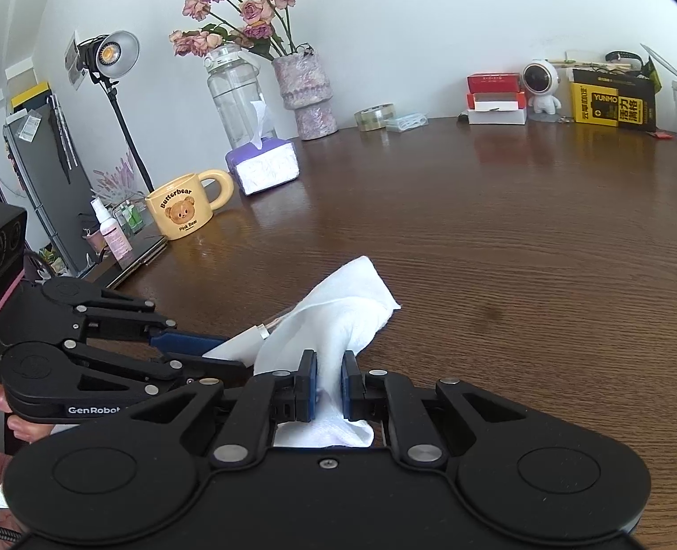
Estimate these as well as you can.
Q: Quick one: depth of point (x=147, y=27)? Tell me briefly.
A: Depth: 35 in.
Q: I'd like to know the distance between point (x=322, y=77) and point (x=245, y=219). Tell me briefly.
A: approx 20 in
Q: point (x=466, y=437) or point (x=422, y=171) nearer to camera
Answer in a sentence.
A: That would be point (x=466, y=437).
